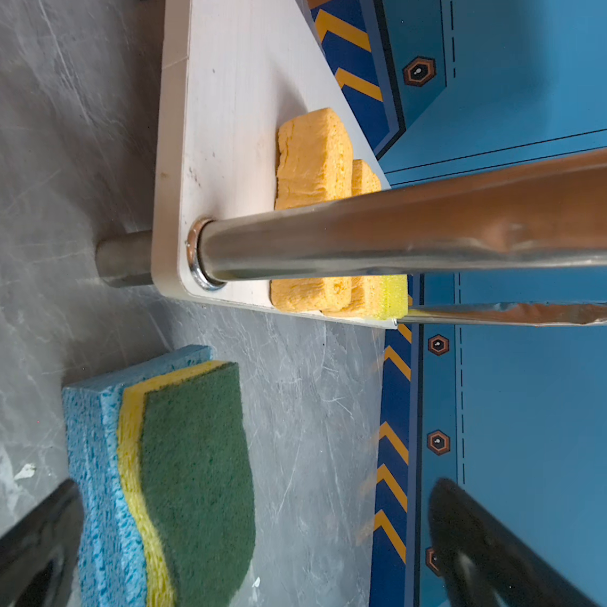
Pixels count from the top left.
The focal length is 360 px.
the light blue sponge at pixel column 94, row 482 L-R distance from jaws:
Left by 7.2 cm
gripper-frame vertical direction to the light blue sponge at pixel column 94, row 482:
Down
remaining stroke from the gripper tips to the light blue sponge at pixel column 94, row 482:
4.9 cm
